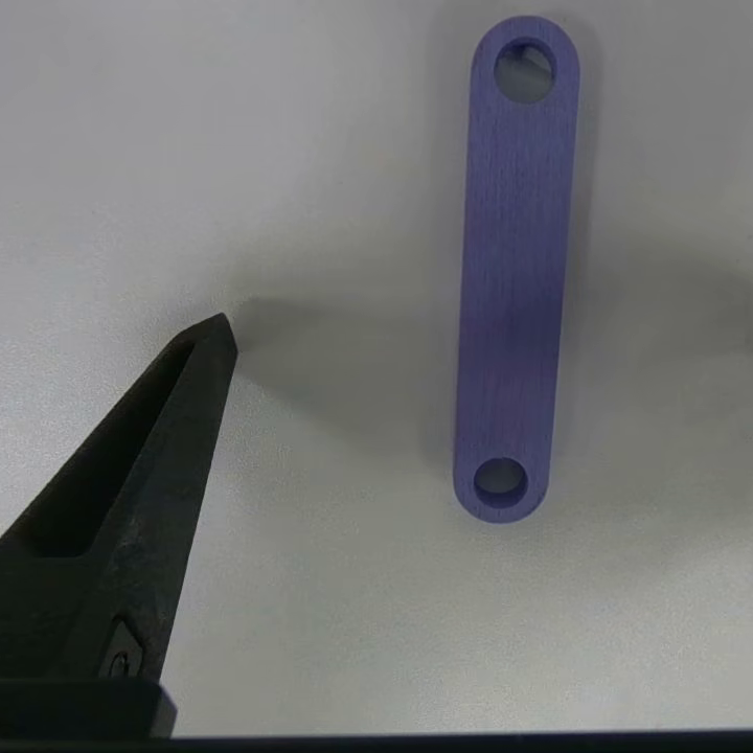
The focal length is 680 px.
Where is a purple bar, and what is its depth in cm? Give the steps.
Location: (517, 266)
Edges: (462, 266), (565, 273)
Size in the image = √((565 - 462)² + (273 - 266)²) = 103 px
Actual size ≈ 1.8 cm
Distance from the camera = focal length · actual size / size in the image = 680 · 1.8 / 103 = 11.9 cm
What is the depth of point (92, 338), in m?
0.130
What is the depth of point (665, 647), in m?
0.143
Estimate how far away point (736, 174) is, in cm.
12.2
